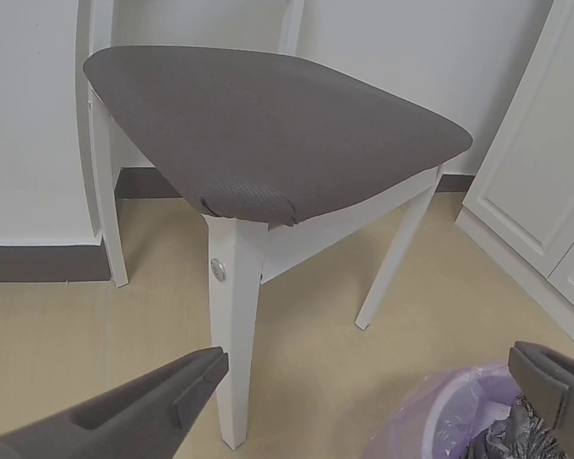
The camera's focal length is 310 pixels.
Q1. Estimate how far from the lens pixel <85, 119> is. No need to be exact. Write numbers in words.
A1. Forty-three centimetres

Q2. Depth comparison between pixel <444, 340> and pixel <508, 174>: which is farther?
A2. Pixel <508, 174>

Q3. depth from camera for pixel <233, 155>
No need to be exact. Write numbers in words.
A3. Sixteen centimetres

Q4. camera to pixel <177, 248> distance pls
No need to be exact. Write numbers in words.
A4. Seventy-one centimetres

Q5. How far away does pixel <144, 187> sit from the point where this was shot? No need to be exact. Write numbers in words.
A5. Eighty centimetres

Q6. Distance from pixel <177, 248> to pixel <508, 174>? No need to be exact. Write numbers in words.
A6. Ninety-five centimetres

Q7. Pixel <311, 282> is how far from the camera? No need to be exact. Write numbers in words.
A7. Seventy centimetres

